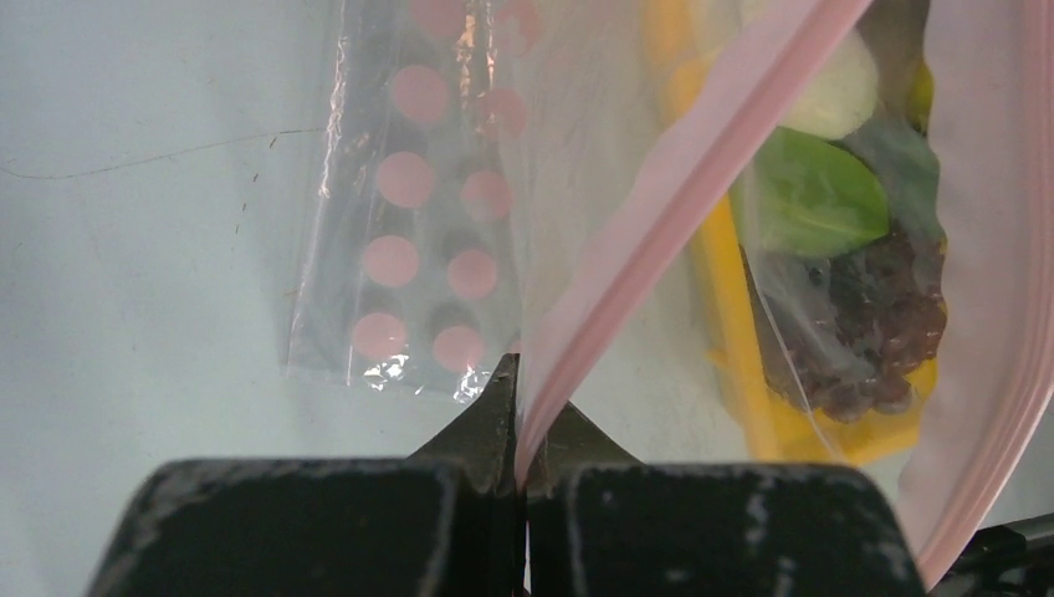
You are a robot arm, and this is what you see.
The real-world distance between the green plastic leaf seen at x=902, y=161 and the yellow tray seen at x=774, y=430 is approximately 14.4 cm.
